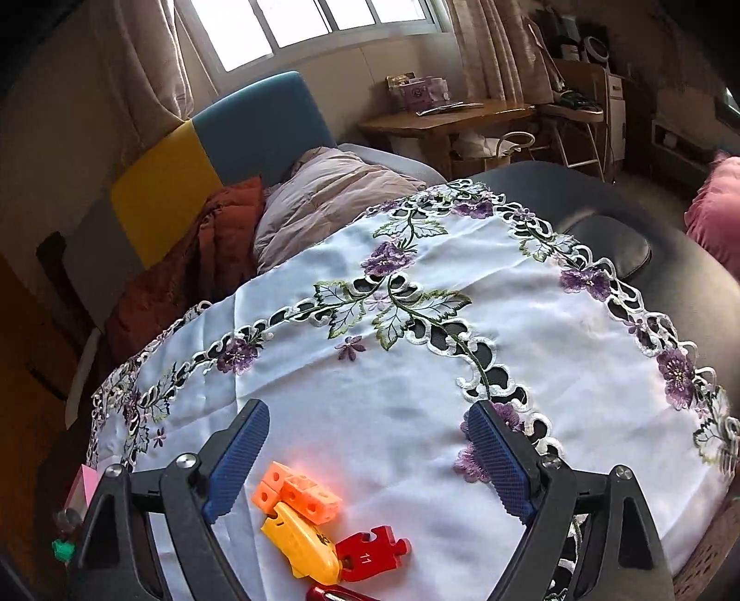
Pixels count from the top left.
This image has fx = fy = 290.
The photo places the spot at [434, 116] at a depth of 727 mm.
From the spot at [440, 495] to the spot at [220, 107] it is 1033 mm.
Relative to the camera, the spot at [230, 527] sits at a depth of 173 mm.
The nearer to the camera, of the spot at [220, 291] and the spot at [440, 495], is the spot at [440, 495].
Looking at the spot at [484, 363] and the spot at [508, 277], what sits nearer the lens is the spot at [484, 363].
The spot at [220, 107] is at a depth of 600 mm.
